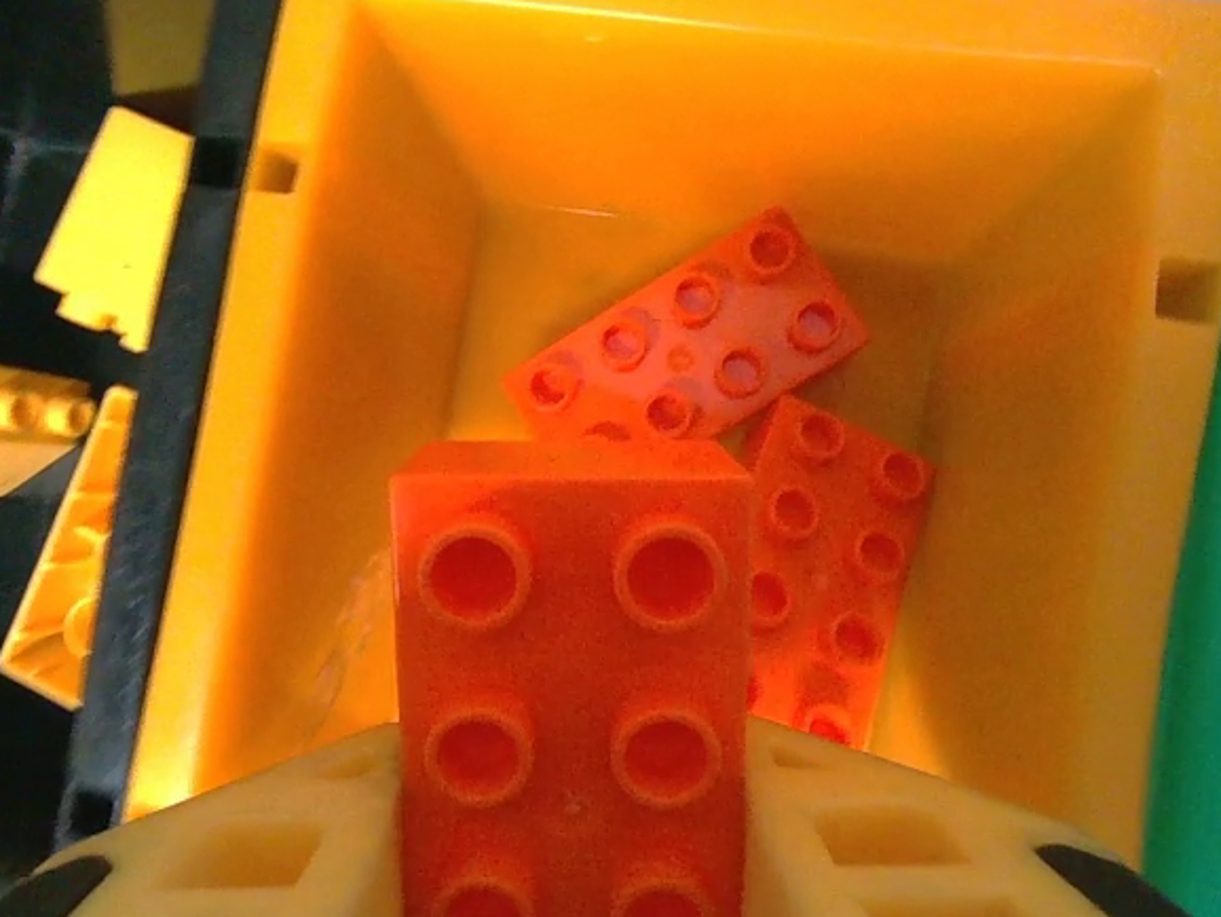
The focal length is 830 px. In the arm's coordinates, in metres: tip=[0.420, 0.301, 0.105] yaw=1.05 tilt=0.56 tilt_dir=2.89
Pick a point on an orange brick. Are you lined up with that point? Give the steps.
Orange brick: at (573, 573)
Going straight down, the gripper lands at: (568, 759)
Error right in the picture ≈ 0.005 m
Error up in the picture ≈ 0.022 m
Picture right, in the arm's axes = (cos(yaw), sin(yaw)) = (cos(1.05), sin(1.05)) = (0.498, 0.867)
Picture up, in the arm's axes = (-sin(yaw), cos(yaw)) = (-0.867, 0.498)
Move = error right * picture right + error up * picture up = 0.005 * (0.498, 0.867) + 0.022 * (-0.867, 0.498) = (-0.017, 0.015) m
New position = tip + move = (0.420, 0.301) + (-0.017, 0.015) = (0.403, 0.316) m
Length of the move = sqrt((-0.017)^2 + 0.015^2) = 0.023 m
Lined up (within 0.02 m)? 0.023 >= 0.02, so no
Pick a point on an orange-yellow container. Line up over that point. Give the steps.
Orange-yellow container: at (512, 127)
Going straight down, the gripper lands at: (568, 759)
Error right in the picture ≈ -0.013 m
Error up in the picture ≈ 0.093 m
Picture right, in the arm's axes = (cos(yaw), sin(yaw)) = (cos(1.05), sin(1.05)) = (0.498, 0.867)
Picture up, in the arm's axes = (-sin(yaw), cos(yaw)) = (-0.867, 0.498)
Move = error right * picture right + error up * picture up = -0.013 * (0.498, 0.867) + 0.093 * (-0.867, 0.498) = (-0.087, 0.035) m
New position = tip + move = (0.420, 0.301) + (-0.087, 0.035) = (0.333, 0.336) m
Length of the move = sqrt((-0.087)^2 + 0.035^2) = 0.094 m
Lined up to begin with (within 0.02 m)? 0.094 >= 0.02, so no
